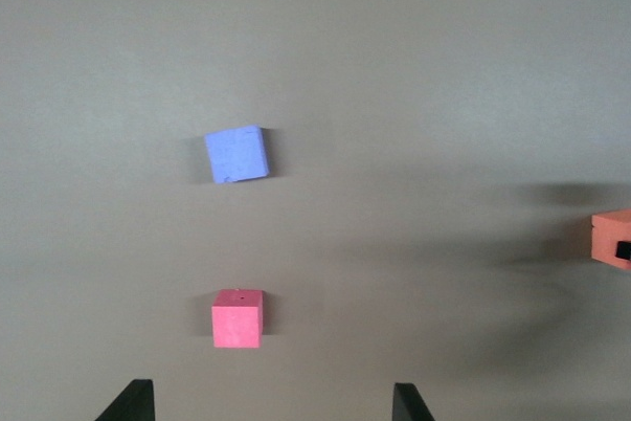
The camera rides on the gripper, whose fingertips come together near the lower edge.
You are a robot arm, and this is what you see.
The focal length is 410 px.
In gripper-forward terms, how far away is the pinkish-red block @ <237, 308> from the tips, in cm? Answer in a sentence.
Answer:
Depth-wise, along the approach, the pinkish-red block @ <237, 308> lies in front of the fingers by 35.5 cm.
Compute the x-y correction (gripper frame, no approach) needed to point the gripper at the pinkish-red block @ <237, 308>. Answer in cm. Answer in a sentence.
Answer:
Aligning the claw with the pinkish-red block @ <237, 308> in gripper coordinates takes 7.0 cm to the left and 4.1 cm down.
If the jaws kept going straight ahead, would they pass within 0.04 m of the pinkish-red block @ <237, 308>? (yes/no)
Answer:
no
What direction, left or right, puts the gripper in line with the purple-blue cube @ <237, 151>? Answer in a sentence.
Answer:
Compared with the jaws, the purple-blue cube @ <237, 151> is off to the left.
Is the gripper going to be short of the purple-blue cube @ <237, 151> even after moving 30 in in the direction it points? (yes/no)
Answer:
no
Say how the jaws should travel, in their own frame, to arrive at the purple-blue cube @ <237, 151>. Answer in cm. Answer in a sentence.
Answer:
Using the gripper's own axes, the move from the fingertips to the purple-blue cube @ <237, 151> is 6.3 cm to the left, 15.3 cm up and 32.3 cm forward.
